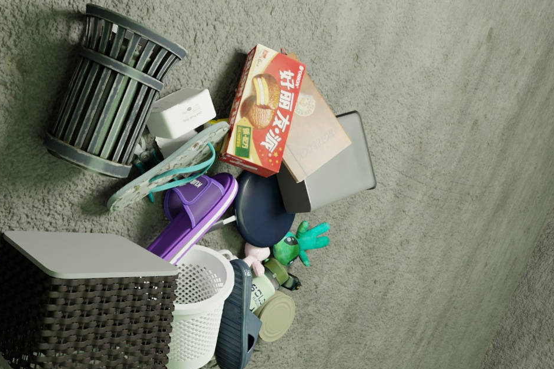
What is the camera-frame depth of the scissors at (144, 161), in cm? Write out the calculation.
Edges: (147, 129), (153, 202)
Physical size parallel to the image plane ≈ 14.0 cm
Size in pixels = √((153 - 147)² + (202 - 129)²) = 73 px
Focal length ≈ 540 px
Distance = focal length × physical size / size in pixels = 540 × 14.0 / 73 = 103.6 cm
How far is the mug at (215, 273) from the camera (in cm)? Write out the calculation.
Edges: (202, 246), (202, 302)
Physical size parallel to the image plane ≈ 12.3 cm
Size in pixels = 302 - 246 = 56 px
Distance = focal length × physical size / size in pixels = 540 × 12.3 / 56 = 118.6 cm
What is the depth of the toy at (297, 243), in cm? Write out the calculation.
Edges: (283, 265), (326, 222)
Physical size parallel to the image plane ≈ 15.1 cm
Size in pixels = √((326 - 283)² + (265 - 222)²) = 61 px
Distance = focal length × physical size / size in pixels = 540 × 15.1 / 61 = 133.7 cm
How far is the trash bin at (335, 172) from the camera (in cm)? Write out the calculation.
Edges: (277, 181), (368, 147)
Physical size parallel to the image plane ≈ 22.3 cm
Size in pixels = √((368 - 277)² + (181 - 147)²) = 97 px
Distance = focal length × physical size / size in pixels = 540 × 22.3 / 97 = 124.1 cm
